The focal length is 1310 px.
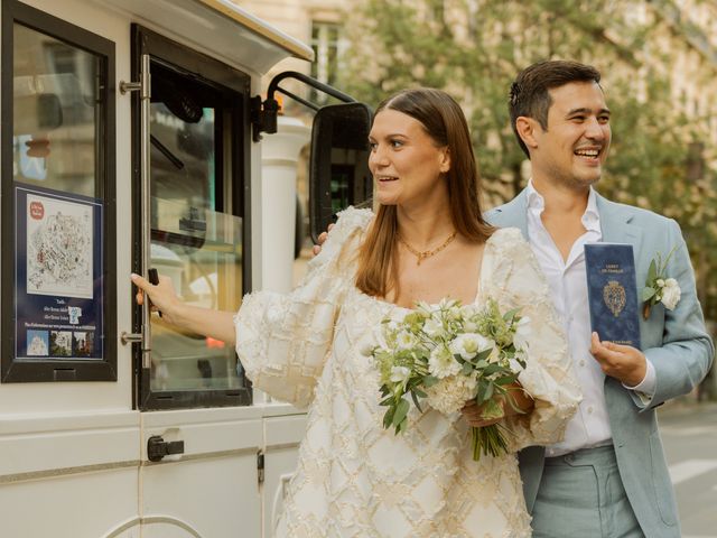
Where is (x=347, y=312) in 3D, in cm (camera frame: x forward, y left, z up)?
(316, 3, -10)

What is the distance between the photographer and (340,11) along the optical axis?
84.7 ft

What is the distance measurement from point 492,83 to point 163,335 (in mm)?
21171

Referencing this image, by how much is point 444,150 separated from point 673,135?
24092 millimetres

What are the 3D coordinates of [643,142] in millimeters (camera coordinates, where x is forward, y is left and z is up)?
(25078, -5460, 2414)

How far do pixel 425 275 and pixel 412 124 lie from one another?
36cm

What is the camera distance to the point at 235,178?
12.9ft

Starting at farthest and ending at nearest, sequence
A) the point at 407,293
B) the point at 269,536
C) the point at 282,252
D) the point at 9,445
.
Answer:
the point at 282,252 → the point at 269,536 → the point at 407,293 → the point at 9,445

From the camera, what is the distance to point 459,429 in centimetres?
300

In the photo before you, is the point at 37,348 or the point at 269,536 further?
the point at 269,536

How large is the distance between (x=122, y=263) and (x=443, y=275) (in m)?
0.78

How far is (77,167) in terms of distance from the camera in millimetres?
3088

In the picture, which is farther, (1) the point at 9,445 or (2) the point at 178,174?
(2) the point at 178,174

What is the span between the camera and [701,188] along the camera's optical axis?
2912 cm

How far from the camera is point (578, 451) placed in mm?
3266

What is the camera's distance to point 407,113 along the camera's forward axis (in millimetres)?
3162

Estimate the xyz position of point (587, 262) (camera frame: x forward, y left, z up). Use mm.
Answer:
(3199, -560, 15)

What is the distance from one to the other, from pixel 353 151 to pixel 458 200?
0.95 metres

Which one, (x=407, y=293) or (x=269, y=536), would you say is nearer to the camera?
(x=407, y=293)

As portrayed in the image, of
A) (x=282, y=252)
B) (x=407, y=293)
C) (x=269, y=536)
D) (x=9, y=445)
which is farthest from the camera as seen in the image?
(x=282, y=252)

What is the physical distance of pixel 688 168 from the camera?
29141 mm

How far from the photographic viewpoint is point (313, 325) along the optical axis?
321 cm

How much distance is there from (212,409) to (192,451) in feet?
0.67
